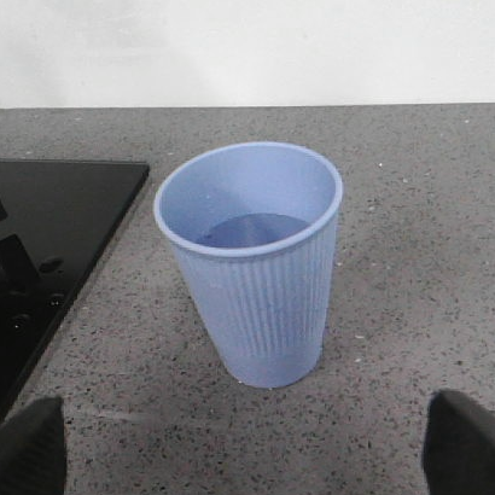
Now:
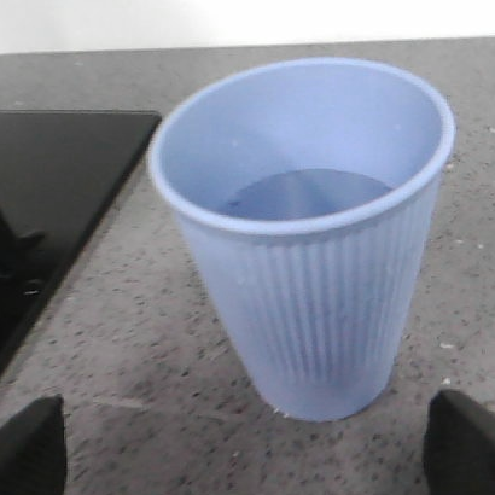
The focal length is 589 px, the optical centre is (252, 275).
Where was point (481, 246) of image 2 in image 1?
[388, 268]
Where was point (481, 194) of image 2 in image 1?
[392, 229]
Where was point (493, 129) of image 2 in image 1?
[405, 180]
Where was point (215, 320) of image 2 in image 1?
[195, 322]
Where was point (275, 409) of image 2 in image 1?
[239, 381]
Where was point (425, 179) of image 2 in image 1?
[323, 224]
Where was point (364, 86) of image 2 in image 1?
[293, 162]
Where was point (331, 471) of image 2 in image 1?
[277, 419]
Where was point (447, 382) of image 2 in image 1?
[358, 360]
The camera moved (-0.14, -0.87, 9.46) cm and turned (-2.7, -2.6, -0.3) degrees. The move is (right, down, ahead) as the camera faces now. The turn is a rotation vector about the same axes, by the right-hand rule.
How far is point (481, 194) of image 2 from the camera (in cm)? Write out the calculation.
Same point in image 1: (392, 229)
Lens distortion: small
Without the rotation = (392, 229) rotated by (2.7, 2.6, 0.3) degrees = (422, 201)
Parallax in x = 422 − 481 = -59 px
Pixels from centre = 422 − 252 = 170 px
Depth = (focal length × move right − pixels from centre × move ahead) ÷ parallax = (589 × (-0.14) − 170 × 9.46) ÷ (-59) = (-82.46 − 1608.2) ÷ (-59) = -1690.66 ÷ (-59) = 28.7 cm
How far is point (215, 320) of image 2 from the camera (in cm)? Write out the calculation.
Same point in image 1: (195, 322)
Lens distortion: small
Without the rotation = (195, 322) rotated by (2.7, 2.6, 0.3) degrees = (222, 294)
Parallax in y = 294 − 320 = -26 px
Pixels from centre = 294 − 275 = 19 px
Depth = (focal length × move down − pixels from centre × move ahead) ÷ parallax = (589 × (-0.87) − 19 × 9.46) ÷ (-26) = (-512.43 − 179.74) ÷ (-26) = -692.17 ÷ (-26) = 26.6 cm
